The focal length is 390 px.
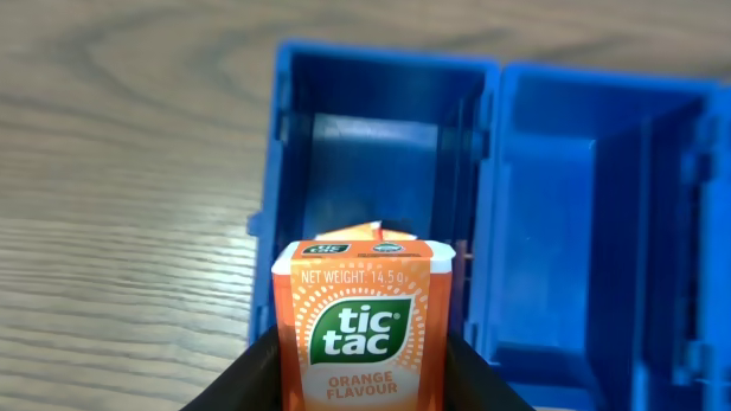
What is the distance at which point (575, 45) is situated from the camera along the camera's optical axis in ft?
0.854

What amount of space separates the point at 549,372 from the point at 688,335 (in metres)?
0.076

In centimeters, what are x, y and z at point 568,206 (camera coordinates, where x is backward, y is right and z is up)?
(-24.8, 12.9, -0.1)

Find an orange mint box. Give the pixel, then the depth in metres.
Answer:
(364, 328), 0.076 metres

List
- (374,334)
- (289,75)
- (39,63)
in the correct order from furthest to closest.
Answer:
(39,63)
(289,75)
(374,334)

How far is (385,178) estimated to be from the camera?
24.3 cm

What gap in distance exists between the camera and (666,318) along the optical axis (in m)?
0.185

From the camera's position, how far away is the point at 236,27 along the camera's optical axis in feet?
0.832

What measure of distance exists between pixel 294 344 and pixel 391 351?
0.064 feet

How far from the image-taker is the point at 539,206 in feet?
0.810

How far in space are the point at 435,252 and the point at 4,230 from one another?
291 mm

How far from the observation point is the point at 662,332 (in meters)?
0.186

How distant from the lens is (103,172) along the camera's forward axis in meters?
0.242

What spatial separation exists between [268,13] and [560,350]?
0.943ft

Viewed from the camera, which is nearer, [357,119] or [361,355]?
[361,355]

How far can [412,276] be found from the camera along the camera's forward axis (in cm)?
7.5

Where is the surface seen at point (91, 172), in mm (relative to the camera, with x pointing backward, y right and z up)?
(-242, -177, 21)

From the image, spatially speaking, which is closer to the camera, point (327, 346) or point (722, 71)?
point (327, 346)
